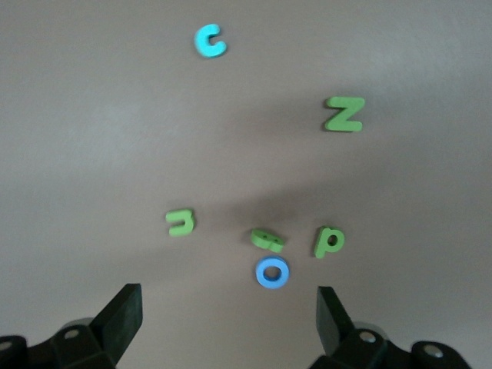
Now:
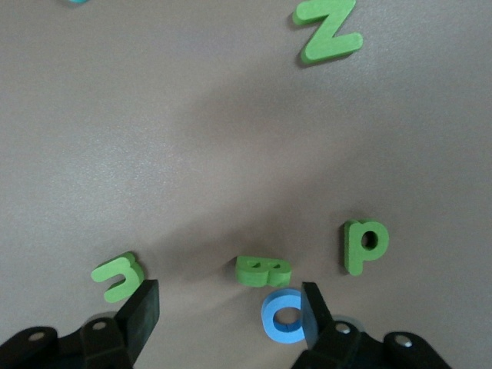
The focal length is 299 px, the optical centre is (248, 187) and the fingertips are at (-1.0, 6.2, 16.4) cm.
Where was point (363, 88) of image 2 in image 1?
[354, 151]
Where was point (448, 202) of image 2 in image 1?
[385, 231]
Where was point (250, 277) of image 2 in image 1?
[259, 241]
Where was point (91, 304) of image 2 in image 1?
[160, 234]
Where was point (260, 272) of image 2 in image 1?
[266, 240]
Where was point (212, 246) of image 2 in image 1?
[240, 217]
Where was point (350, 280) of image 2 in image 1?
[314, 260]
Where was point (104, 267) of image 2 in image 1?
[174, 213]
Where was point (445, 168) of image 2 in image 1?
[388, 211]
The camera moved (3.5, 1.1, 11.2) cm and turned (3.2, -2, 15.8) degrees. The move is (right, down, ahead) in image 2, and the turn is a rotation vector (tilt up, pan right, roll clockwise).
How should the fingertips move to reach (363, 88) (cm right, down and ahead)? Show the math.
In image 1: (354, 151)
Lens distortion: small
With the camera's turn undone = (354, 151) rotated by (-3.2, 2, -15.8) degrees = (353, 138)
Shift in y = 138 - 88 = 50 px
Pixels from centre = 138 - 187 = -49 px
Depth = (focal length · move down - pixels from centre · move ahead) / shift = (299 · 1.1 - (-49) · 11.2) / 50 = (328.9 - (-548.8)) / 50 = 877.7 / 50 = 17.6 cm
Right of the camera = (x - centre x) · depth / focal length = (363 - 248) · 17.6 / 299 = 6.8 cm
Down from the camera = (y - centre y) · depth / focal length = (88 - 187) · 17.6 / 299 = -5.8 cm
From the fingertips = (right, down, depth) - fingertips = (6.8, -5.8, 17.6) - (-1.0, 6.2, 16.4) = (7.8, -12.0, 1.2) cm
Would closing now pinch that exact spot? no
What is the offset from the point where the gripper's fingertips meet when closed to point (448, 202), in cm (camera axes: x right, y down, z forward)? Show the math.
In image 1: (385, 231)
Lens distortion: small
With the camera's turn undone = (385, 231) rotated by (-3.2, 2, -15.8) degrees = (408, 207)
Shift in x = 408 - 448 = -40 px
Pixels from centre = 408 - 248 = 160 px
Depth = (focal length · move right - pixels from centre · move ahead) / shift = (299 · 3.5 - 160 · 11.2) / (-40) = (1046.5 - 1792) / (-40) = -745.5 / (-40) = 18.6 cm
Right of the camera = (x - centre x) · depth / focal length = (448 - 248) · 18.6 / 299 = 12.4 cm
Down from the camera = (y - centre y) · depth / focal length = (202 - 187) · 18.6 / 299 = 0.9 cm
From the fingertips = (right, down, depth) - fingertips = (12.4, 0.9, 18.6) - (-1.0, 6.2, 16.4) = (13.4, -5.3, 2.2) cm
Would closing now pinch that exact spot? no
